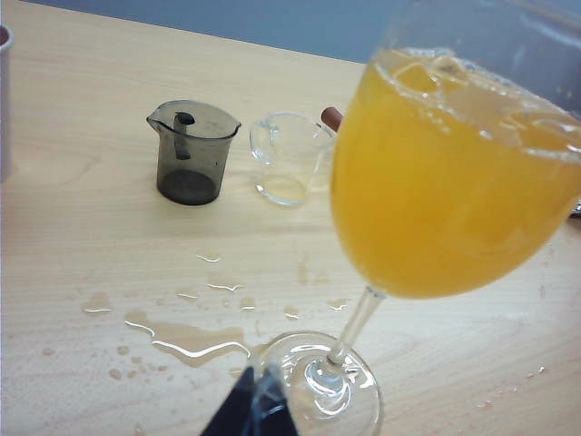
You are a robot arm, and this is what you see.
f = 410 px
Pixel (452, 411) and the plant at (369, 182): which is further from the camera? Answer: Plant not visible.
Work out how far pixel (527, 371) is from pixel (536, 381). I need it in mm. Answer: 8
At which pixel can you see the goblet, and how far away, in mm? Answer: (445, 173), 104 mm
